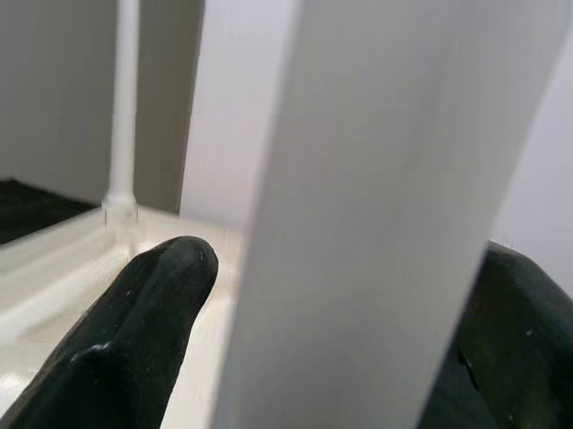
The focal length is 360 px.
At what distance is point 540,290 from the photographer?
0.223 feet

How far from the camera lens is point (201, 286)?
0.088 m

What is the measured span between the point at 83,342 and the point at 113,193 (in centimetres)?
57.7

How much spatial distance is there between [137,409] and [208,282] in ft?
0.113

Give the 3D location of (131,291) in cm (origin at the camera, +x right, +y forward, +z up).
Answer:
(-2.8, 6.6, -1.5)

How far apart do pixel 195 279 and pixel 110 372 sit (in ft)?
0.095

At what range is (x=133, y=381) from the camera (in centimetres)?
6.1

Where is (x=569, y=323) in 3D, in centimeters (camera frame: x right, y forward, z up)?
(4.9, 6.2, -1.9)

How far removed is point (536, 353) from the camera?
6.5cm

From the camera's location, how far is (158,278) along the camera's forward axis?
71 mm

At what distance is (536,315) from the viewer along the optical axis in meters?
0.066

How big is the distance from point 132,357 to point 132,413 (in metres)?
0.010

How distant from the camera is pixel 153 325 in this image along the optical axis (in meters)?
0.066

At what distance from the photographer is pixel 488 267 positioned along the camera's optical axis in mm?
78

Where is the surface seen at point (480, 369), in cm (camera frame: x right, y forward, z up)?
(4.1, 7.7, -3.4)

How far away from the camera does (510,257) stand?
7.7 cm

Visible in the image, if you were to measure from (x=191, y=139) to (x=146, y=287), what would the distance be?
551mm
